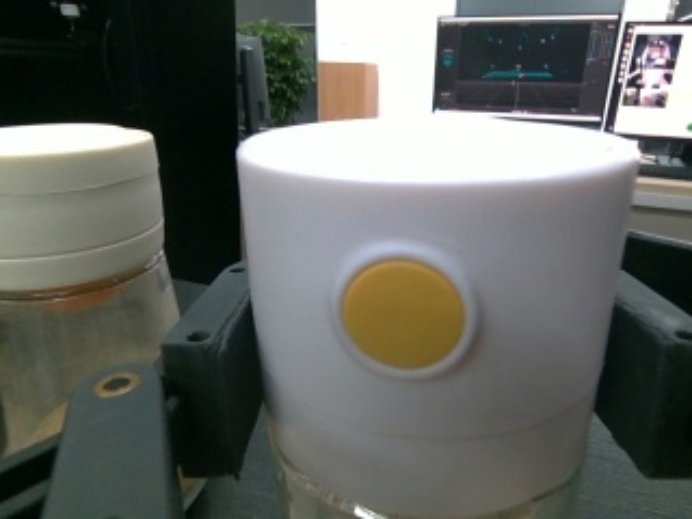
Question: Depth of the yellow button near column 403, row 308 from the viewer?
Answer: 0.059 meters

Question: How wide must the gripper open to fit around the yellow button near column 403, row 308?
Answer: 0.016 meters

